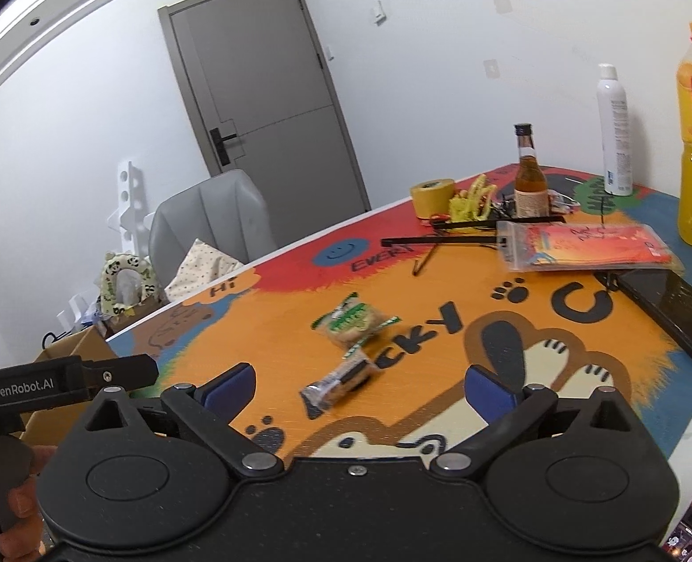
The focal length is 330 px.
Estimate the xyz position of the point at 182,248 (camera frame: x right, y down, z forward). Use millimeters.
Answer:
(-584, -119, 1083)

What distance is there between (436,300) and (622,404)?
285 mm

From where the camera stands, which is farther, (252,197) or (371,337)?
(252,197)

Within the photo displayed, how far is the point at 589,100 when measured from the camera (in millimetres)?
480

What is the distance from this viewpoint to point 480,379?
0.113 m

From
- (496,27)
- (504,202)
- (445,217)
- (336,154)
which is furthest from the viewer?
(336,154)

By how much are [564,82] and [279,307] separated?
74.7 cm

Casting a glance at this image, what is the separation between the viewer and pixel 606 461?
0.143 feet

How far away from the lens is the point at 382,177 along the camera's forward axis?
5.842 ft

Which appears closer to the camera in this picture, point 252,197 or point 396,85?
point 252,197

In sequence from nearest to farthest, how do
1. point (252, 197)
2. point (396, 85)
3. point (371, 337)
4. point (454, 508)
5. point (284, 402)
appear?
1. point (454, 508)
2. point (284, 402)
3. point (371, 337)
4. point (252, 197)
5. point (396, 85)

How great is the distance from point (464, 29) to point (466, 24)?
0.069 ft

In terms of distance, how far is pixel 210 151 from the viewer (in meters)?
1.740

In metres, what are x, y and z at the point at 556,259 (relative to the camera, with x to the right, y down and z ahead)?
(0.222, -0.024, 0.299)

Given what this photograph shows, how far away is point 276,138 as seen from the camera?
6.048 ft

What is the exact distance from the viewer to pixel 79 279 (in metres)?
1.674

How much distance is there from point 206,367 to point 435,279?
0.295m

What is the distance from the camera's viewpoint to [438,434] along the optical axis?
0.688 ft

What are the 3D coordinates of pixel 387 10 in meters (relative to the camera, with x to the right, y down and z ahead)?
(0.145, -1.031, 0.945)

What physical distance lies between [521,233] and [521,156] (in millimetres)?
121

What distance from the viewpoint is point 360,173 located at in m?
2.071

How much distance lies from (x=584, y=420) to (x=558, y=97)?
79.4 cm
